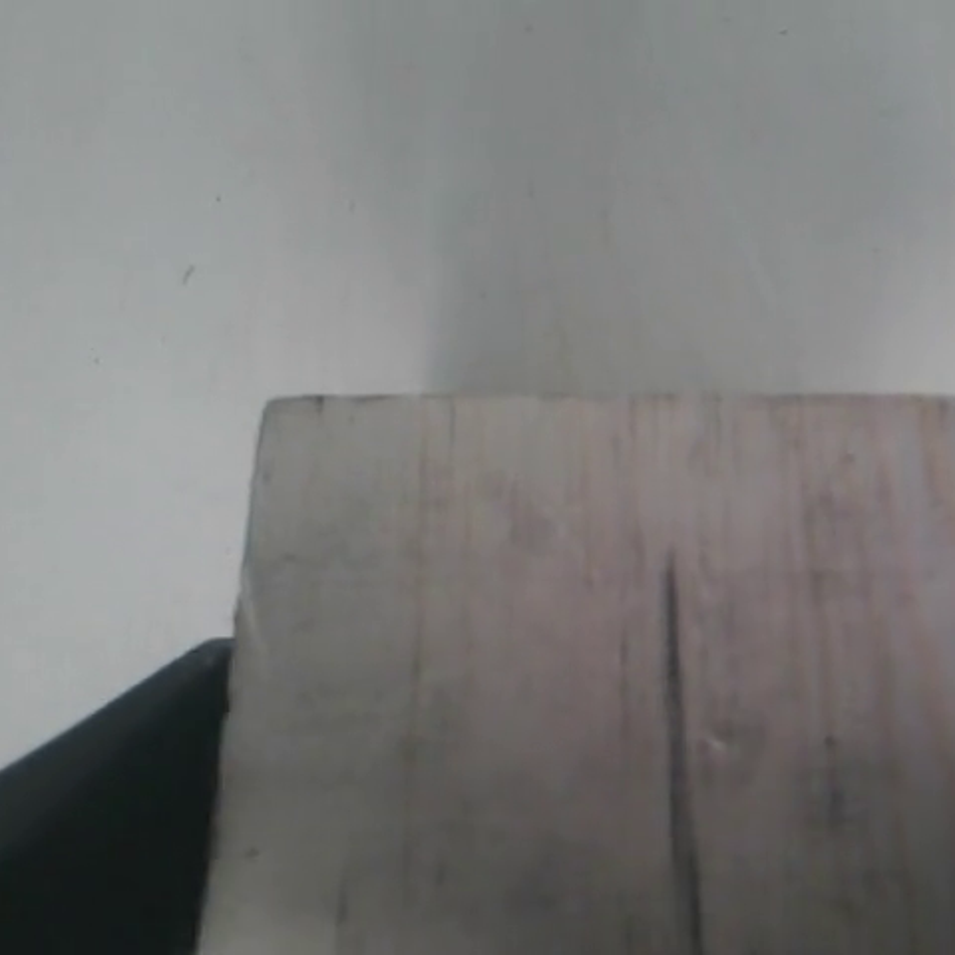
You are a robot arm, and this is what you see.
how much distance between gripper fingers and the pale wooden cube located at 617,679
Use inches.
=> 0.9 inches
